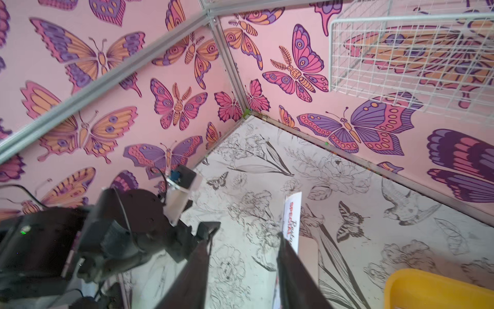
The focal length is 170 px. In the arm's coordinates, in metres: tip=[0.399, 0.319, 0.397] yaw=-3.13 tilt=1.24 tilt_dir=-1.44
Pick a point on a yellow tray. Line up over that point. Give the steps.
Yellow tray: pixel (415, 289)
Where the gripper would land: (304, 307)
Offset right in the picture ≈ 0.199 m
Offset up in the picture ≈ 0.021 m
Picture right, in the arm's axes = (cos(yaw), sin(yaw)) = (cos(-3.13), sin(-3.13)) = (-1.000, -0.012)
Picture up, in the arm's axes = (-sin(yaw), cos(yaw)) = (0.012, -1.000)
Move = offset right × picture right + offset up × picture up = 0.199 × (-1.000, -0.012) + 0.021 × (0.012, -1.000) = (-0.199, -0.023) m
Target = tip + move = (0.399, 0.319) + (-0.199, -0.023) = (0.200, 0.296) m
Length of the move = √((-0.199)² + (-0.023)²) = 0.200 m
Already lined up (within 0.02 m)? 0.200 ≥ 0.02, so no
